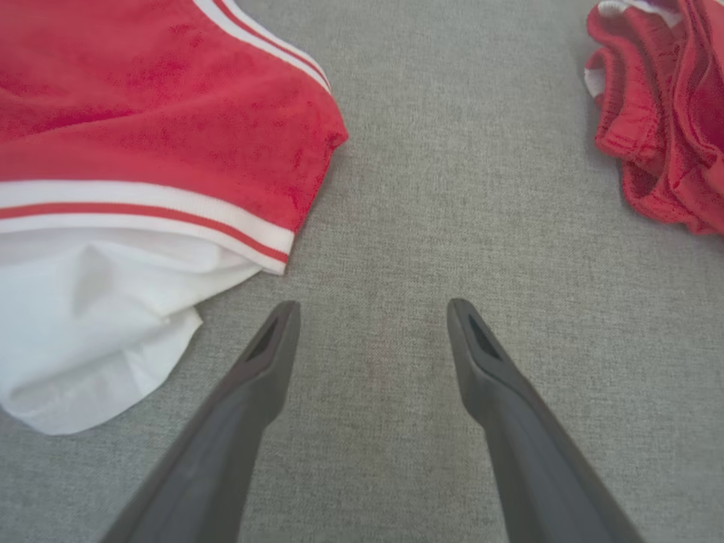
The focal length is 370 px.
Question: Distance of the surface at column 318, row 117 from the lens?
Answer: approx. 14.3 centimeters

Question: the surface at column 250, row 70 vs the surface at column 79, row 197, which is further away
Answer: the surface at column 250, row 70

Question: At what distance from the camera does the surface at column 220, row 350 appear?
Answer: approx. 13.6 centimeters

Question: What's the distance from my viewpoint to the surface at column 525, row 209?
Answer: approx. 16.6 centimeters

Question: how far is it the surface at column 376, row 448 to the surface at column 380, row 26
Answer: approx. 21.7 centimeters

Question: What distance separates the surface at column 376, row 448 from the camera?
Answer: approx. 12.6 centimeters

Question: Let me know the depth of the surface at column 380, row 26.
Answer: approx. 21.4 centimeters

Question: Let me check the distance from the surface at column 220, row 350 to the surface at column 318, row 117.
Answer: approx. 9.3 centimeters

